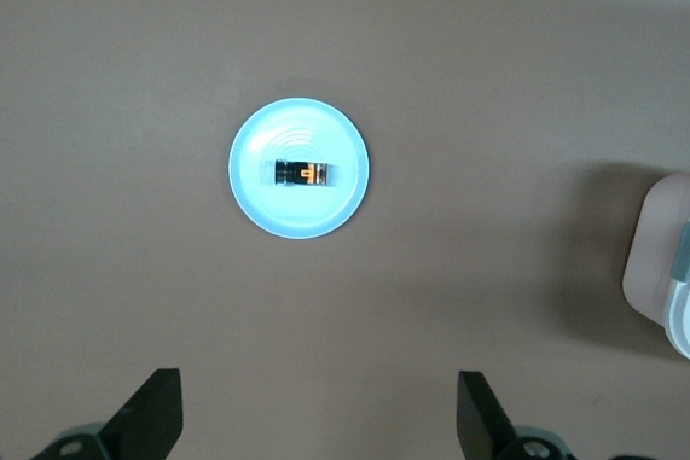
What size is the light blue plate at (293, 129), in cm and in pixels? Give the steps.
Actual size ≈ 18.6 cm
Opposite edges: (298, 98), (298, 238)
Apparent size = 238 − 98 = 140 px
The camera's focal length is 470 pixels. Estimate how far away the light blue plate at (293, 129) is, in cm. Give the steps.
Distance = focal length × actual size ÷ apparent size = 470 × 18.6 ÷ 140 = 62.4 cm
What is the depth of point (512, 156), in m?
0.633
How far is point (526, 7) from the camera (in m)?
0.611
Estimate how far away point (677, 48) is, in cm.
61.5
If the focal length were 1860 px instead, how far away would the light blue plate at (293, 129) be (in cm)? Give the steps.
Distance = focal length × actual size ÷ apparent size = 1860 × 18.6 ÷ 140 = 247.1 cm
